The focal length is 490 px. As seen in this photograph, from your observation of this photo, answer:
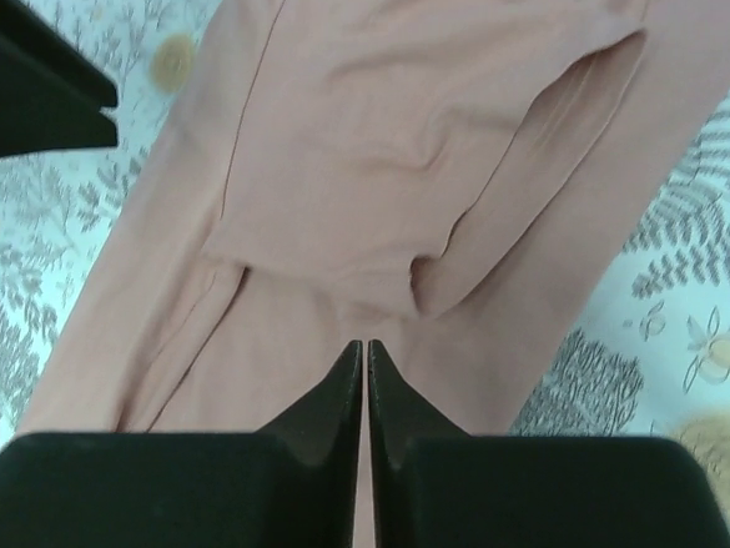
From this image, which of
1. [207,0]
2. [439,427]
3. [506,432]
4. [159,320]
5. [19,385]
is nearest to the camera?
[439,427]

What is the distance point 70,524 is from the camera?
3.0 centimetres

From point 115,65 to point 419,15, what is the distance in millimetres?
222

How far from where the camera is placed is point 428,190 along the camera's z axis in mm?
231

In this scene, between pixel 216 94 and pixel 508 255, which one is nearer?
pixel 508 255

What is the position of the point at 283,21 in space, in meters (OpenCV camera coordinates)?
(-0.047, -0.147, 0.288)

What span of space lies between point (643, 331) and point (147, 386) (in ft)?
0.86

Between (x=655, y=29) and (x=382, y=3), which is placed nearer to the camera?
(x=655, y=29)

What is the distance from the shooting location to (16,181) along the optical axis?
372 mm

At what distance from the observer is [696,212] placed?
0.619ft

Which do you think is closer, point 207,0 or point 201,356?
point 201,356

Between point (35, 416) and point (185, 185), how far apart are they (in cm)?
18.8

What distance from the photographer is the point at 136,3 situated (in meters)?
0.34

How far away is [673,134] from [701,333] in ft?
0.26

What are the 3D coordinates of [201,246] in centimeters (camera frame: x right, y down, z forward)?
(-9.6, -1.6, 28.8)

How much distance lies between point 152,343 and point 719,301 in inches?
11.22

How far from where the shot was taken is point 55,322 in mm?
332

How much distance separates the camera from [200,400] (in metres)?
0.27

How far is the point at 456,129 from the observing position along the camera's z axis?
0.23m

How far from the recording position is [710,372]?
0.18m

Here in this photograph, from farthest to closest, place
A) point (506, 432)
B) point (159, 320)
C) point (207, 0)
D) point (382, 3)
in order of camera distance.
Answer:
point (207, 0) > point (159, 320) > point (382, 3) > point (506, 432)

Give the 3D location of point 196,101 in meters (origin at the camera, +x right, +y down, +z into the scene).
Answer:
(-0.105, -0.107, 0.306)

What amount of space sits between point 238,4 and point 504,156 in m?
0.20
